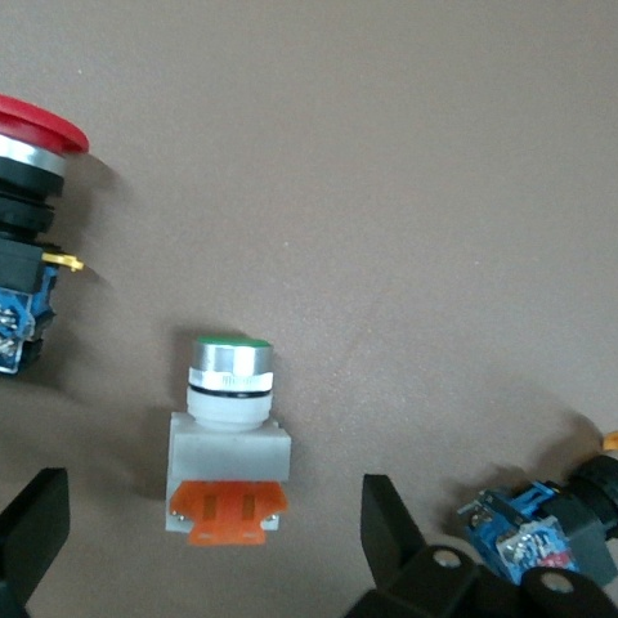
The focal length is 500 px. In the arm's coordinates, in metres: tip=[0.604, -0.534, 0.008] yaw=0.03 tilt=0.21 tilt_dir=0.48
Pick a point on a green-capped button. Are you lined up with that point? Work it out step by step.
Green-capped button: pixel (228, 431)
Where the gripper would land: (216, 503)
Offset right in the picture ≈ 0.003 m
Offset up in the picture ≈ 0.026 m
Picture right, in the arm's axes = (cos(yaw), sin(yaw)) = (cos(0.03), sin(0.03)) = (1.000, 0.030)
Picture up, in the arm's axes = (-sin(yaw), cos(yaw)) = (-0.030, 1.000)
Move = offset right × picture right + offset up × picture up = 0.003 × (1.000, 0.030) + 0.026 × (-0.030, 1.000) = (0.002, 0.026) m
New position = tip + move = (0.604, -0.534) + (0.002, 0.026) = (0.606, -0.508) m
Distance to move = √(0.002² + 0.026²) = 0.026 m
Lined up (within 0.02 m)? 0.026 ≥ 0.02, so no
